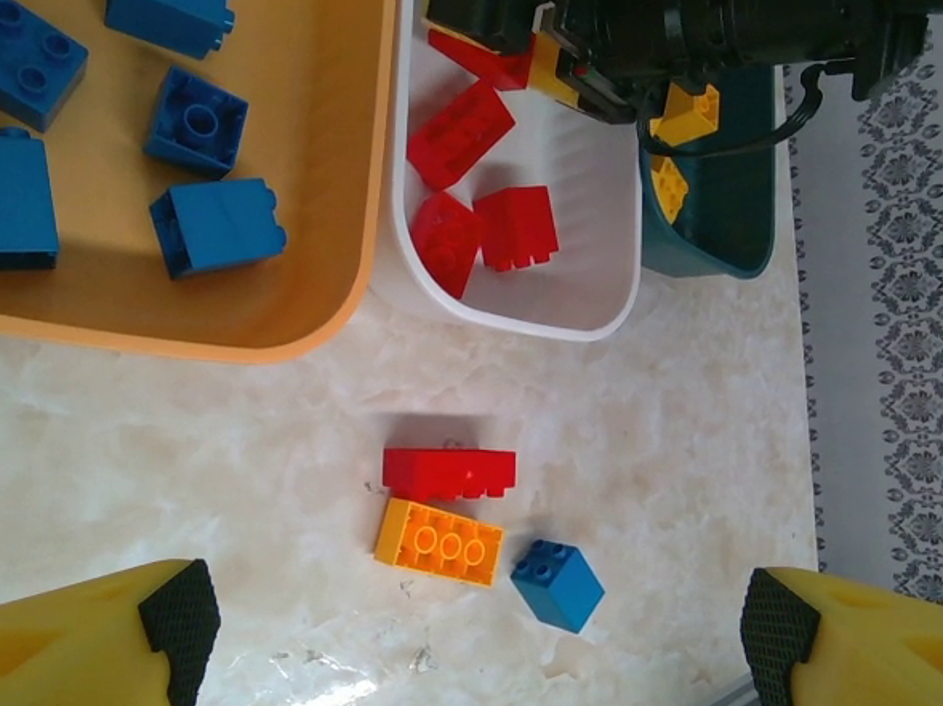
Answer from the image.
Sliding the red lego near (455,140) toward the small blue brick near (216,224)? Push it left or right, as the camera sees it?
left
If a detector's box for the red lego near (455,140) landed squarely on the small blue brick near (216,224), is the box displaced to the right or left of where it belongs?
left
